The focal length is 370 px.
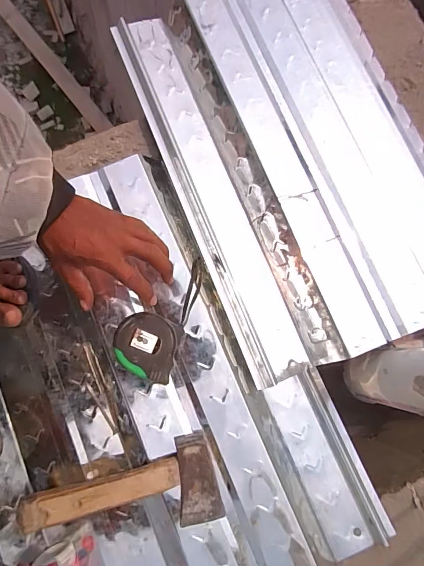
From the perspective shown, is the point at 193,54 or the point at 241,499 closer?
the point at 241,499

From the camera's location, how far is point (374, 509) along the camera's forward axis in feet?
1.661

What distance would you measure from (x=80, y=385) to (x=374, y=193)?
0.492 meters

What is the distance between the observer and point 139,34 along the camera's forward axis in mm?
597

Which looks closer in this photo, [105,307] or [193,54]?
[105,307]

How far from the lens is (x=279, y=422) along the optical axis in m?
0.518

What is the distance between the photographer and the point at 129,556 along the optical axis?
0.483m

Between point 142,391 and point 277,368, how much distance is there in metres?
0.186

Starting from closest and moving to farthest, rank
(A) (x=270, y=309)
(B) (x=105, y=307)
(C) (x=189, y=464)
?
(C) (x=189, y=464), (B) (x=105, y=307), (A) (x=270, y=309)

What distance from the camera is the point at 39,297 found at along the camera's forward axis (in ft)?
1.717

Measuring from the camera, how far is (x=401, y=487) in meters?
0.512

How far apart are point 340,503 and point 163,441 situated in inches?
9.82

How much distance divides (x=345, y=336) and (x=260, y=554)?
0.912ft

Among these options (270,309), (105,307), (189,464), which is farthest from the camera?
(270,309)

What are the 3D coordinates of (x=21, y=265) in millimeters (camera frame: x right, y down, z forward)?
(-275, -25, 515)

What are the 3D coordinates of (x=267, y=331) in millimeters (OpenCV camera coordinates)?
(76, 67, 535)

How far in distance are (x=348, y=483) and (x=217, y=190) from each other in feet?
1.444

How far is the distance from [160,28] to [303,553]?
2.540 feet

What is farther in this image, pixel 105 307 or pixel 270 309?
pixel 270 309

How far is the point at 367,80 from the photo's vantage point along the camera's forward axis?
608 millimetres

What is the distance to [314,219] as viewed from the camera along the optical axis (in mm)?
512

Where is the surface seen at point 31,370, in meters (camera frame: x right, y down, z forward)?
(-0.254, 0.122, 0.505)

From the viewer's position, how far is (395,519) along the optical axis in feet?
1.647
